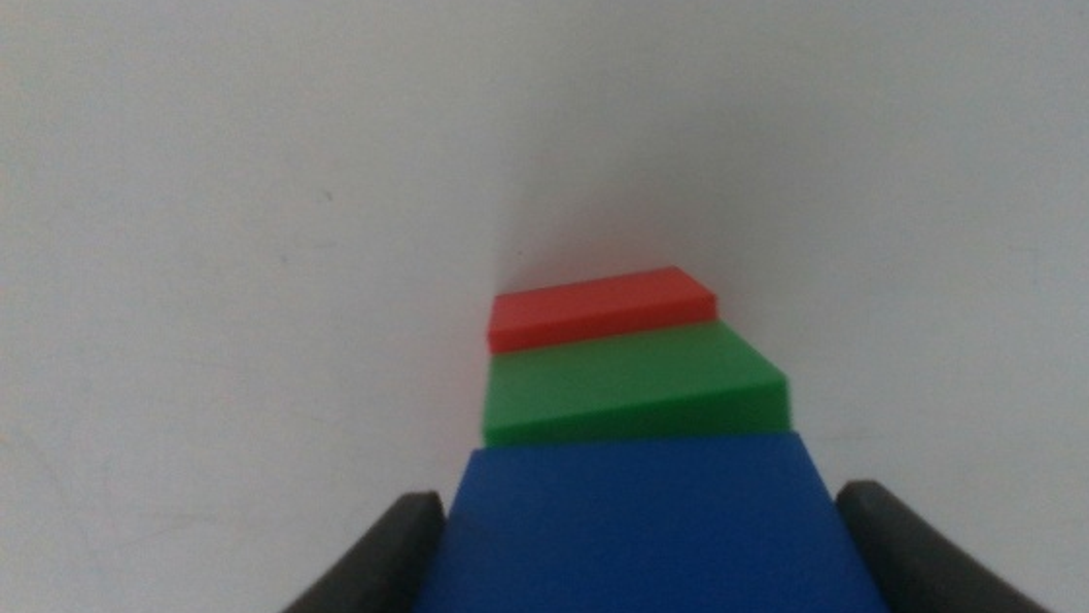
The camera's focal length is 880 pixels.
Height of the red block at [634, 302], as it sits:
1.2 inches
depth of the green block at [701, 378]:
7.5 inches
